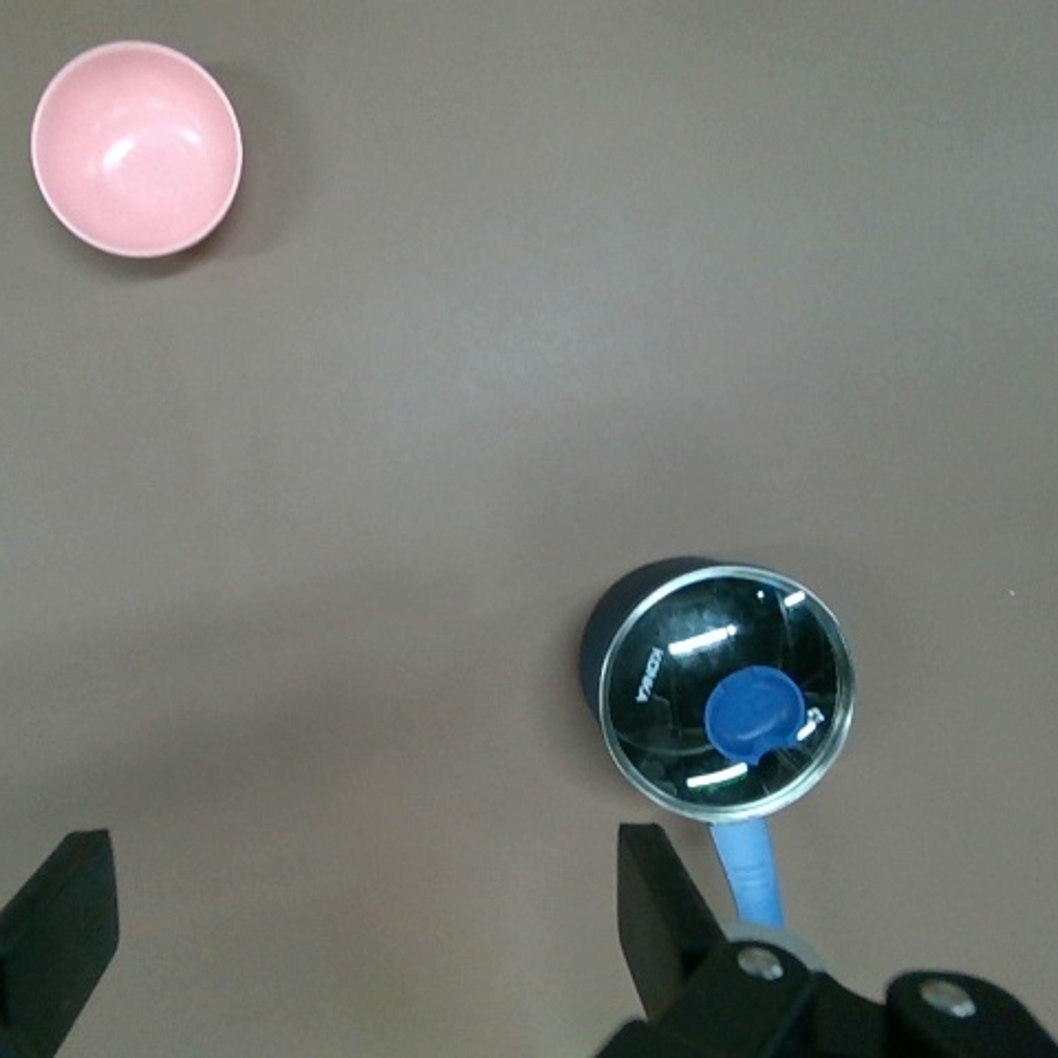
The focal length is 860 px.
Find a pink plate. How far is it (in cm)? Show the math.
Location: (137, 142)
Edge pixels: (31, 149), (241, 149)
Size in the image = 241 - 31 = 210 px
Actual size: about 13.7 cm
Distance from the camera = focal length * actual size / size in the image = 860 * 13.7 / 210 = 56.1 cm
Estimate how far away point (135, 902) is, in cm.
65.4
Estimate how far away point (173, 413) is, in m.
0.62
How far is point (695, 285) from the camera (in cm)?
62.3
